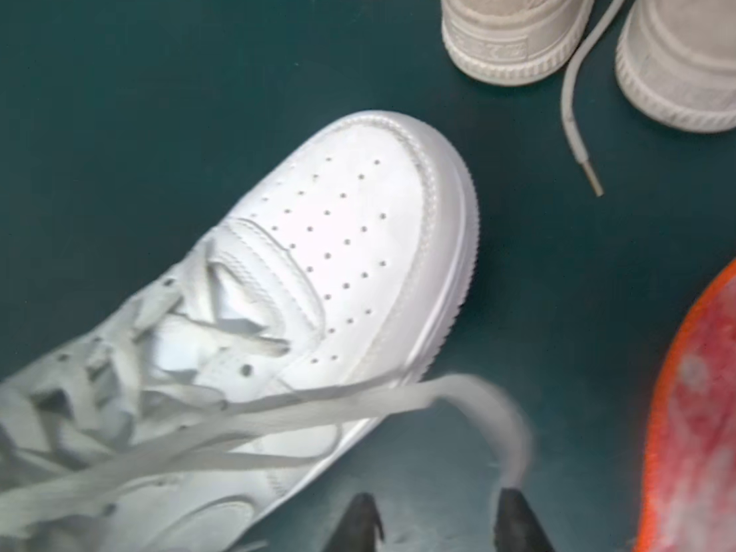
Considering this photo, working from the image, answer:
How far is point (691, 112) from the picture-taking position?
0.200 meters

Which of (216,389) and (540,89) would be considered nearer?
(216,389)

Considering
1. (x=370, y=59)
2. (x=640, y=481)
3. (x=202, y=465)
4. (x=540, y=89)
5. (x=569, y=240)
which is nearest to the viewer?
(x=202, y=465)

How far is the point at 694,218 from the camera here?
0.205 metres

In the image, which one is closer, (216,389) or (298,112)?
(216,389)

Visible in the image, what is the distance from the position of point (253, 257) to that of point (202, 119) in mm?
189

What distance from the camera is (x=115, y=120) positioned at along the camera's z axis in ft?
1.135

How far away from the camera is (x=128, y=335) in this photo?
0.163 metres

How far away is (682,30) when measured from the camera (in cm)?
17.8

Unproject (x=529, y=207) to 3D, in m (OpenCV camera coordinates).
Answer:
(0.088, -0.035, 0.234)

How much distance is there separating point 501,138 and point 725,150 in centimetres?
11.3

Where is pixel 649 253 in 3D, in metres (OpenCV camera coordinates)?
(0.141, -0.011, 0.209)

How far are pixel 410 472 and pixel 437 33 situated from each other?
23.9cm

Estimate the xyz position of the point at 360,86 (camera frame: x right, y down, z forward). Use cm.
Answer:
(-0.3, -11.2, 28.4)

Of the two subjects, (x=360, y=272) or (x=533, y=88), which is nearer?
(x=360, y=272)

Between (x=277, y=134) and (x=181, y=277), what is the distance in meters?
0.149

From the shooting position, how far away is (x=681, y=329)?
19.5 cm

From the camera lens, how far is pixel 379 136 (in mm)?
176

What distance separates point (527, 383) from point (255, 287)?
13.8 centimetres

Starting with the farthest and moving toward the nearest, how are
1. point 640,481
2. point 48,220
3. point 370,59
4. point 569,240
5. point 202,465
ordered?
point 48,220 → point 370,59 → point 569,240 → point 640,481 → point 202,465

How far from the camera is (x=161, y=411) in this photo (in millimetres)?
156

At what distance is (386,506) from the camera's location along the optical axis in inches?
9.02

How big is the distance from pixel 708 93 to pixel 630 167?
4.5 cm
